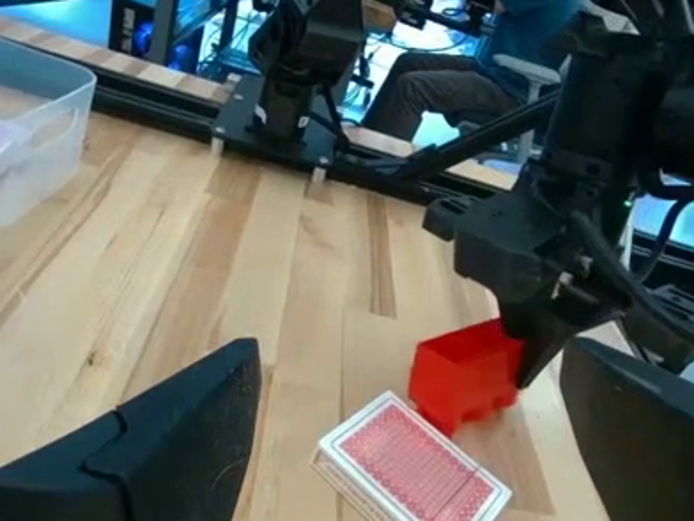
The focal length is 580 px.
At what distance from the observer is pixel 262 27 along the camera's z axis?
1.832 feet

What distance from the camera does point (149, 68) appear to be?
728 millimetres

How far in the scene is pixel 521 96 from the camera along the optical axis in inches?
80.21

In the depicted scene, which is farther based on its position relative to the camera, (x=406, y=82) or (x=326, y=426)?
(x=406, y=82)

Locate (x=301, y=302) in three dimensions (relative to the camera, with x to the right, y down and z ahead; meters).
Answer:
(-0.033, 0.031, 0.425)

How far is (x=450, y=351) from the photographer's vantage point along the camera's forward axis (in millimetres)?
341

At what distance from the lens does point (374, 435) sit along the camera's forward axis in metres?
0.315

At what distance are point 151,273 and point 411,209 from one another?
299mm

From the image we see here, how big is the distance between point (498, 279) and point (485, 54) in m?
1.962

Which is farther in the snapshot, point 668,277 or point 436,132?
point 436,132

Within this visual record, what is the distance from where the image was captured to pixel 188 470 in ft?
0.241

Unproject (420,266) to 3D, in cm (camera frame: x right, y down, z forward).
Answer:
(6.7, 0.6, 51.9)

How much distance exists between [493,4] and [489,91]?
0.410 metres

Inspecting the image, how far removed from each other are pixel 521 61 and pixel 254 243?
5.567 feet

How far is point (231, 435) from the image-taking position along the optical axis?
8.9cm

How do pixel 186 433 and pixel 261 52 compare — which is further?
pixel 261 52

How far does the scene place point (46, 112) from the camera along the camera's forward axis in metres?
0.389

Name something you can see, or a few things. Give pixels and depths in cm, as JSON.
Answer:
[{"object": "red brick", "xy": [470, 373], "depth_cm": 33.4}]
